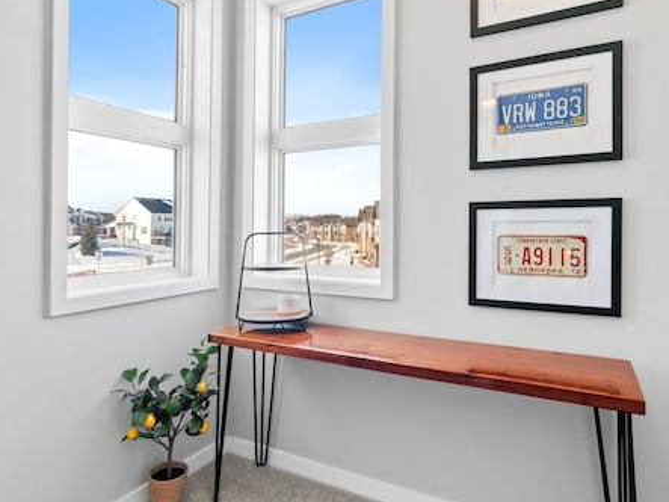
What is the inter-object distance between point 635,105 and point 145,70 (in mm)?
1911

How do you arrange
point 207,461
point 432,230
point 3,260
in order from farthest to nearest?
point 207,461
point 432,230
point 3,260

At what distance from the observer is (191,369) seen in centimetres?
205

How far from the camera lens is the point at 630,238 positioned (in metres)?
1.42

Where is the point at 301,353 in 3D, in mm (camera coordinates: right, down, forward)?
(-113, 350, 1606)

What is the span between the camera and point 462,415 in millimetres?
1730

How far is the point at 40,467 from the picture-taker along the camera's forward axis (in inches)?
61.1

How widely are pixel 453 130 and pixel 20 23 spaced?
4.83 feet

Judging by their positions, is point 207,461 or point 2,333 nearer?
point 2,333

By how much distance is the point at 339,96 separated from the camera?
2.12 m

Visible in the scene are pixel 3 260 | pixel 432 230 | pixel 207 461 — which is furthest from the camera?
pixel 207 461

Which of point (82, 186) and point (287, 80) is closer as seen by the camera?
point (82, 186)

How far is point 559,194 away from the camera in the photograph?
4.99ft

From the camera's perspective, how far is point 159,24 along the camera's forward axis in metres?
2.08

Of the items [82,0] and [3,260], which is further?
[82,0]

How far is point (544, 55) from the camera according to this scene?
1.52 m

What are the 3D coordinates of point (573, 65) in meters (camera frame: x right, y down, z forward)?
(0.79, -0.61, 1.47)

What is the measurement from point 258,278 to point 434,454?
1.08m

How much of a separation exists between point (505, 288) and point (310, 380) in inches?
37.5

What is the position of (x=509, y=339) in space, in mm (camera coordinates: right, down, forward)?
(621, 310, 1622)

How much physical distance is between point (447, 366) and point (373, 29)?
1.49 metres

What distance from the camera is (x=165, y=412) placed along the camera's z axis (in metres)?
1.78

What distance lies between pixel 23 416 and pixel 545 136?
6.34 ft
